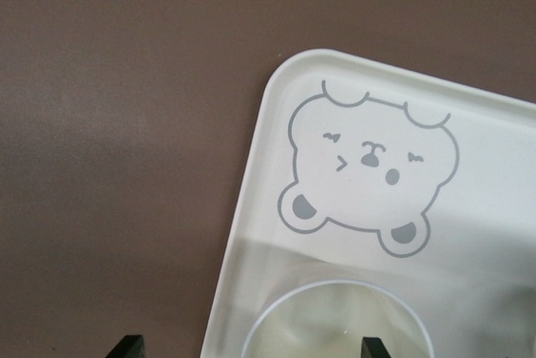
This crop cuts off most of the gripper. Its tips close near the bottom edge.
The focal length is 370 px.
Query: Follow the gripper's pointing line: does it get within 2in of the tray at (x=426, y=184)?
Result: Nope
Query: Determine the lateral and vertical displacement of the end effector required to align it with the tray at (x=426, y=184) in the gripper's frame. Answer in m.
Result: 0.100m right / 0.077m up.
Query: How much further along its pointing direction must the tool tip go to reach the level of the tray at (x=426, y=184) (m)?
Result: 0.063m forward.
